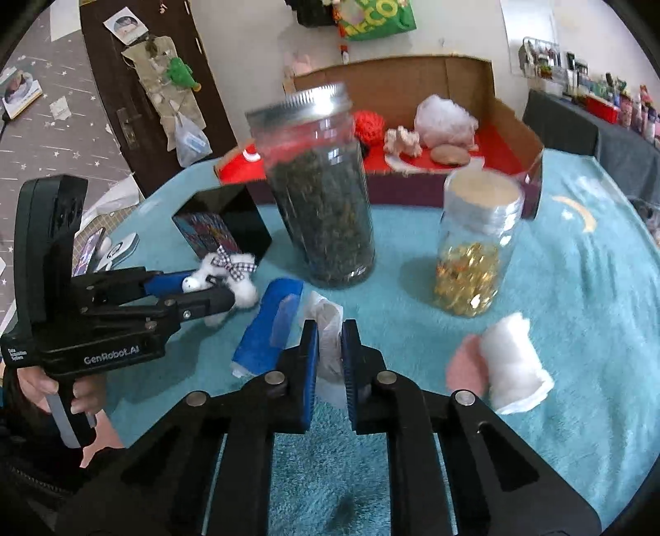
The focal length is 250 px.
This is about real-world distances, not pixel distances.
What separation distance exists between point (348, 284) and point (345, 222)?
0.050 m

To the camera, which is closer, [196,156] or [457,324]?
[457,324]

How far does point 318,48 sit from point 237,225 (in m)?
1.349

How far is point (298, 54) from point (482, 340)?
1.517 metres

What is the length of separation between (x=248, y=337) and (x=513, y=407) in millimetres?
151

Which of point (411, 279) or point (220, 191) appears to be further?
point (220, 191)

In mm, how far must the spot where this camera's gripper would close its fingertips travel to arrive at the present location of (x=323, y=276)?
52

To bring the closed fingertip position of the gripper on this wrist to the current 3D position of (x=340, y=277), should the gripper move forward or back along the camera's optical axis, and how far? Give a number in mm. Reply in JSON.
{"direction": "forward", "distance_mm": 42}

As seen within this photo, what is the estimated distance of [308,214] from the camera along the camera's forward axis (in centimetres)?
13.8

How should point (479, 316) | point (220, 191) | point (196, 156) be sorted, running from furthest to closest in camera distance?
point (196, 156), point (220, 191), point (479, 316)

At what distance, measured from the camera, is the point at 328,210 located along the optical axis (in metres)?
0.136

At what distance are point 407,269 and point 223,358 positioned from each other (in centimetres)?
14.4

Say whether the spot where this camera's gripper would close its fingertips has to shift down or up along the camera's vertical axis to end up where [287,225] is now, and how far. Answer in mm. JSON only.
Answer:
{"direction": "up", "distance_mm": 60}

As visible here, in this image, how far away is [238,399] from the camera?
0.210 ft

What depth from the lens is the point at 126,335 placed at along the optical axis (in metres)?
0.091

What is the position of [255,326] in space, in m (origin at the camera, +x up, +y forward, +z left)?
(-0.039, 0.149, 0.044)

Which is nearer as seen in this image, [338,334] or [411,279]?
[338,334]

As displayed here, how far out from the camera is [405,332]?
0.141 m

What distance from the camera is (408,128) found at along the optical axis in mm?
391

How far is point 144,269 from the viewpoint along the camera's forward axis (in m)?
0.180

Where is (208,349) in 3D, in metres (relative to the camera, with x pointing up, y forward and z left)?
(-0.063, 0.163, 0.087)

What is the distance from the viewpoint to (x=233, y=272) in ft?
0.626

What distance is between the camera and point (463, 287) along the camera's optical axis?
126 millimetres

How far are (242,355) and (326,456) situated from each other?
0.242 ft

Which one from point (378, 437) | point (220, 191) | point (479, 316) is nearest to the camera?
point (378, 437)

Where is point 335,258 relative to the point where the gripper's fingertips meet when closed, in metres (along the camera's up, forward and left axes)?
(0.039, 0.031, -0.003)

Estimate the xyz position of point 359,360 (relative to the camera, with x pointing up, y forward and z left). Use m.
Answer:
(-0.036, 0.088, -0.012)
